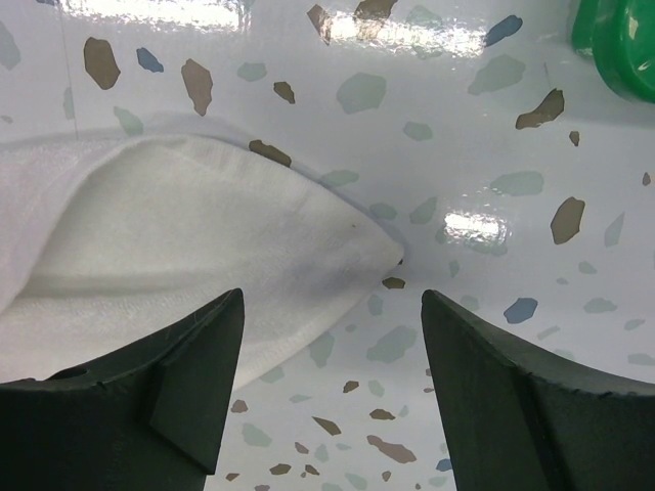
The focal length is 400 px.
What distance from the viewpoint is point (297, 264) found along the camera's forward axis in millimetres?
188

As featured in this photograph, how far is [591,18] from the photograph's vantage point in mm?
130

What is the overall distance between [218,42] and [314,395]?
6.83 inches

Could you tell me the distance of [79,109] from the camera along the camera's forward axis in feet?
0.556

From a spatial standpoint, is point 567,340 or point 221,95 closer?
point 221,95

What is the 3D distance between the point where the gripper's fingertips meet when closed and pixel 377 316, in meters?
0.052

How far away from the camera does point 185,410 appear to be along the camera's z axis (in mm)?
92

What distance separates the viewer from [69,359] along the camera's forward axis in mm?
221

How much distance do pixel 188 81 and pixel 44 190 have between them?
0.073 meters

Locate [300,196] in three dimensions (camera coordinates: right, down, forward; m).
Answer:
(-0.015, -0.024, 0.173)

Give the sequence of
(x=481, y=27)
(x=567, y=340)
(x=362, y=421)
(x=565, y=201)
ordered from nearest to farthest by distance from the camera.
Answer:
(x=481, y=27), (x=565, y=201), (x=567, y=340), (x=362, y=421)

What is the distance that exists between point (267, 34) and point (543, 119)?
0.111 m

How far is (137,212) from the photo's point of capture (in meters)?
0.185

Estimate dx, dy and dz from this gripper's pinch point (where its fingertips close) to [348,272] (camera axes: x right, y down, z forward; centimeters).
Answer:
(0.7, -0.8, 3.8)

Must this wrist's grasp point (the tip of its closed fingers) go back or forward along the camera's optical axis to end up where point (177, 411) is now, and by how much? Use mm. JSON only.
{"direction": "back", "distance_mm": 62}

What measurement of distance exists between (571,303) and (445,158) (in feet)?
0.296

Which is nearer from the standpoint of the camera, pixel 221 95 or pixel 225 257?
pixel 221 95

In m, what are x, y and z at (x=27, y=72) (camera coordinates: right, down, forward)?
(-0.128, -0.075, 0.165)

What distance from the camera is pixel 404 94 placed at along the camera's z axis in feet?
0.511

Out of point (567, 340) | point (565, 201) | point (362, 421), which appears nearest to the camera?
point (565, 201)

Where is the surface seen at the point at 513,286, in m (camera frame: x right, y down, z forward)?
(0.081, 0.016, 0.182)

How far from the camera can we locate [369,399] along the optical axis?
0.214m

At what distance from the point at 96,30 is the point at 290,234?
112 millimetres

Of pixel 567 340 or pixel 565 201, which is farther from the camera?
pixel 567 340

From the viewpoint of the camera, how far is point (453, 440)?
0.110 metres

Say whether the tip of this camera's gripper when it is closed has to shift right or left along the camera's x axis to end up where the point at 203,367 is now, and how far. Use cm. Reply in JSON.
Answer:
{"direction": "left", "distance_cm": 3.3}

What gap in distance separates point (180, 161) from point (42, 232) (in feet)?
0.202
